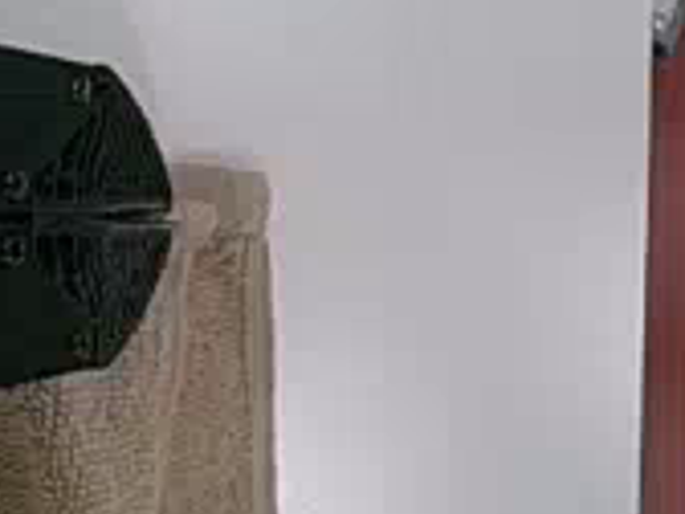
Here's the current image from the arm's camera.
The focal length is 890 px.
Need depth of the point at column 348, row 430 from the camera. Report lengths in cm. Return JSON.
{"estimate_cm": 30.0}
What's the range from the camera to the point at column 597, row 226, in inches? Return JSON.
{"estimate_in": 15.2}
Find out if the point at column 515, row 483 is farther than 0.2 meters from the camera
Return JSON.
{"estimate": true}
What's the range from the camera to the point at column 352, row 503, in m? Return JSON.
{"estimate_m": 0.307}
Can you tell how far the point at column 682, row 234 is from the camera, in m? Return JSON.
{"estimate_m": 2.435}
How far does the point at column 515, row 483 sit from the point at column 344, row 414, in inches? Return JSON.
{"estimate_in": 4.5}
